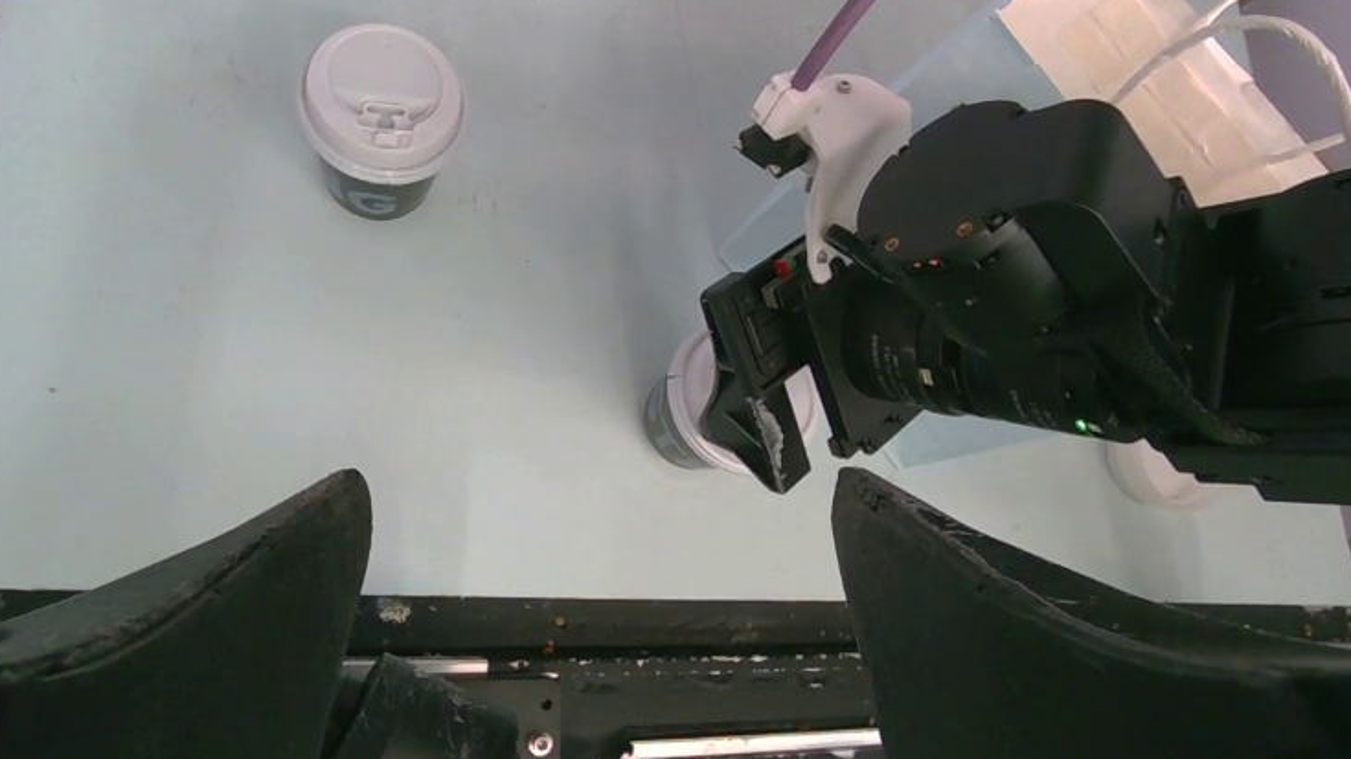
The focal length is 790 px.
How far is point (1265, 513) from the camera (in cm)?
69.9
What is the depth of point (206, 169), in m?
0.471
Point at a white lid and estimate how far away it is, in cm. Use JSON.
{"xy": [379, 83], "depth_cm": 41.0}
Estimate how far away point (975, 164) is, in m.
0.218
